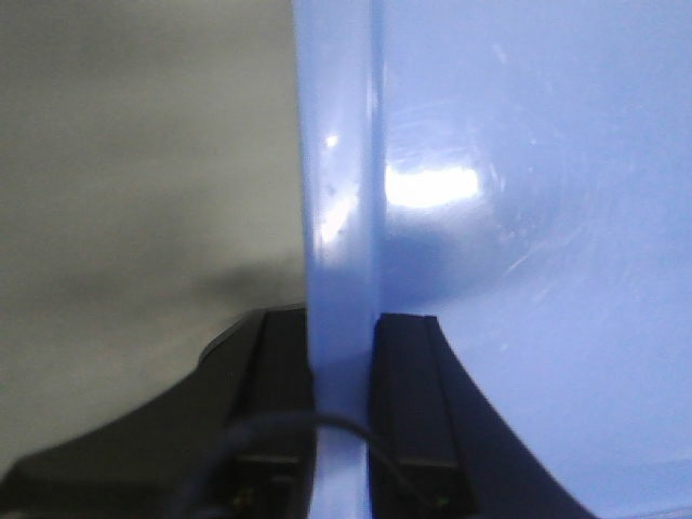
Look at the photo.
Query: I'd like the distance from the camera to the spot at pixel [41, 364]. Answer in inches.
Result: approximately 38.2 inches
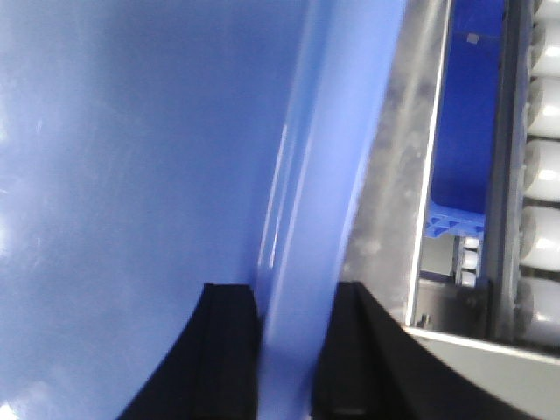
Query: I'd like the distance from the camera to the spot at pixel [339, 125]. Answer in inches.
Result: approximately 3.8 inches
